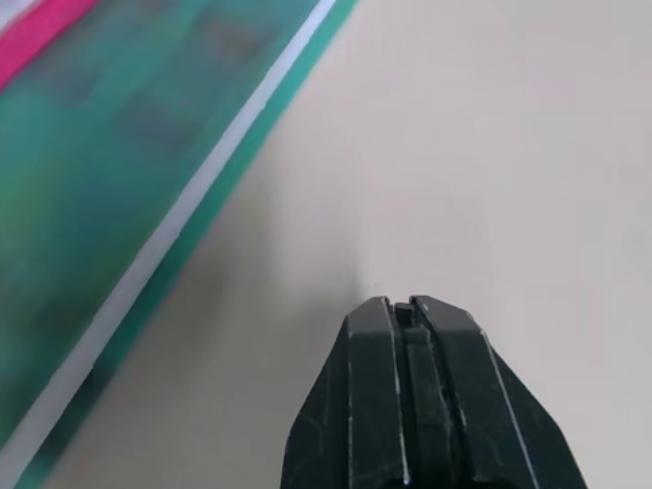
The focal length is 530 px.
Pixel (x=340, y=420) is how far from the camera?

0.062 m.

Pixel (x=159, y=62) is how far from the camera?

0.144 m.

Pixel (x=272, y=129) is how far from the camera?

0.143 m.

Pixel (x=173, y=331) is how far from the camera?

0.108 m.

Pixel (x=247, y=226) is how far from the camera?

0.127 m.

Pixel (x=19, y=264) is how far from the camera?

0.109 m.

